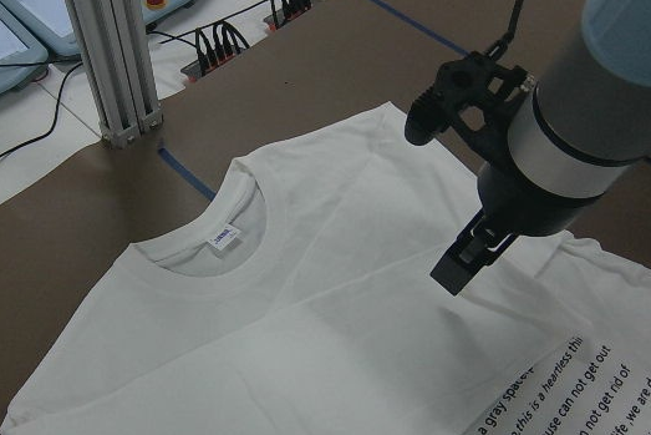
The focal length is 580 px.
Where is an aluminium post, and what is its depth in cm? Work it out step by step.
Location: (107, 30)
Edges: (76, 41), (144, 21)
Size in pixels = √((144 - 76)² + (41 - 21)²) = 71 px
True size ≈ 6.7 cm
Depth = focal length × true size / size in pixels = 580 × 6.7 / 71 = 54.7 cm
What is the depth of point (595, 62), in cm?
28.2
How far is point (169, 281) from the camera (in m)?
0.560
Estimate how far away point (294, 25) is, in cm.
78.7
